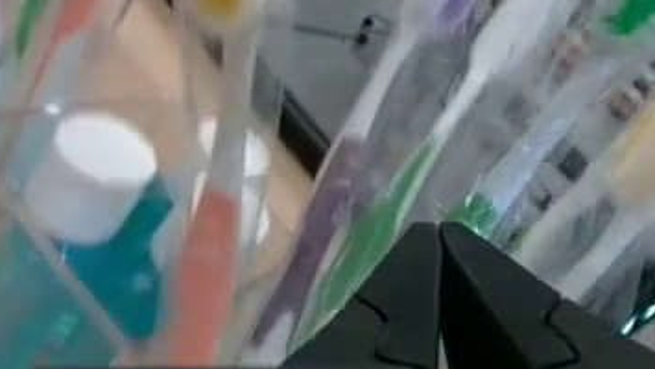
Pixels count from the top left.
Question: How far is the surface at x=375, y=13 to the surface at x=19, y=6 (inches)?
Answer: Straight line: 161.9 in.

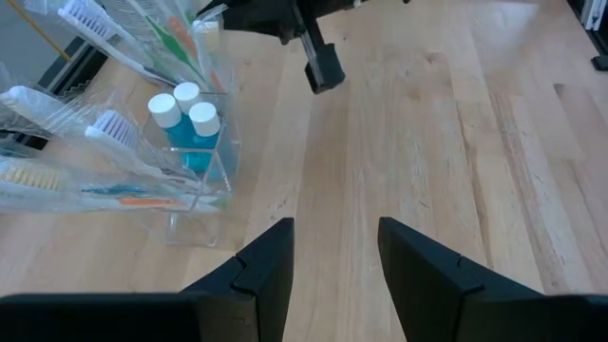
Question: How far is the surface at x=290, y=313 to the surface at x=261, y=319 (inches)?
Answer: Straight line: 8.7 in.

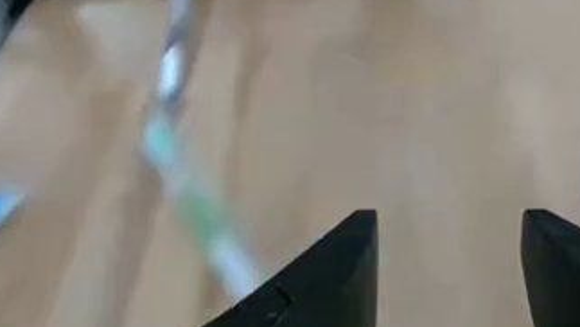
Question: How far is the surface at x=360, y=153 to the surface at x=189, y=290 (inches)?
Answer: Straight line: 5.3 in.

